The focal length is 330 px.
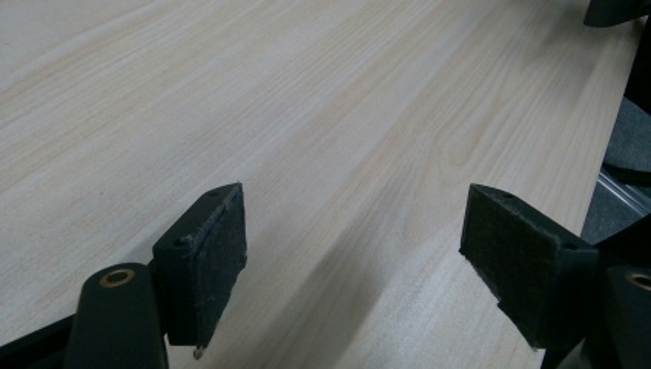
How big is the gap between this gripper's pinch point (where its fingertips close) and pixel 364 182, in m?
0.034

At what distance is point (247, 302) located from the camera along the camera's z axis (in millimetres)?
115

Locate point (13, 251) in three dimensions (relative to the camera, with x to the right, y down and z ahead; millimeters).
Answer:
(-100, 21, 105)

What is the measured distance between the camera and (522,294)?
0.246ft

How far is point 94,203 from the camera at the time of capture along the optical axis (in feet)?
0.382

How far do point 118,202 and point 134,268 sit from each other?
0.063m

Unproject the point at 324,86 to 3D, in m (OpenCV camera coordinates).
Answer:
(0.000, -0.047, 0.161)

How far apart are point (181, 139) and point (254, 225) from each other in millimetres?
46

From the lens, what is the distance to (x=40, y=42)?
0.446 feet

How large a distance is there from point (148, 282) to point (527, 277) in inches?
3.13

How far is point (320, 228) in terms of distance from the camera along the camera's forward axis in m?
0.132

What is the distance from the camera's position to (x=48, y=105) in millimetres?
126

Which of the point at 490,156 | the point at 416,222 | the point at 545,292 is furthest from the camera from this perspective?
the point at 490,156

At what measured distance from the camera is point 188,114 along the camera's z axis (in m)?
0.139

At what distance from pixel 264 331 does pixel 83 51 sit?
0.446 feet

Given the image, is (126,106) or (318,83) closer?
(126,106)

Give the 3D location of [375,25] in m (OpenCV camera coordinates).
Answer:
(0.028, -0.090, 0.187)

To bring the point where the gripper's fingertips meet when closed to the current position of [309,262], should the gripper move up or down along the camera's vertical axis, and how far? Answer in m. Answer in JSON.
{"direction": "down", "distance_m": 0.022}

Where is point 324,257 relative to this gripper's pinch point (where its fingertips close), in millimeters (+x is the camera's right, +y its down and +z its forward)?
(-10, 20, 14)

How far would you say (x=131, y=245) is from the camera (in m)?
0.114

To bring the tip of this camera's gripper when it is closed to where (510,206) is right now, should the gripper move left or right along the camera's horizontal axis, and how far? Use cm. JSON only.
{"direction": "right", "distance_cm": 3.6}

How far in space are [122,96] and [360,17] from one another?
5.07 inches

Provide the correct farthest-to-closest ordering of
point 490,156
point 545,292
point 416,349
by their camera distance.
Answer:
1. point 490,156
2. point 416,349
3. point 545,292

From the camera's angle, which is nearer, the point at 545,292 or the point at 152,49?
the point at 545,292

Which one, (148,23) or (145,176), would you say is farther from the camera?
(148,23)

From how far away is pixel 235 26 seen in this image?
0.163 m

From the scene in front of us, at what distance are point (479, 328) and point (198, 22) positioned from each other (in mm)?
184
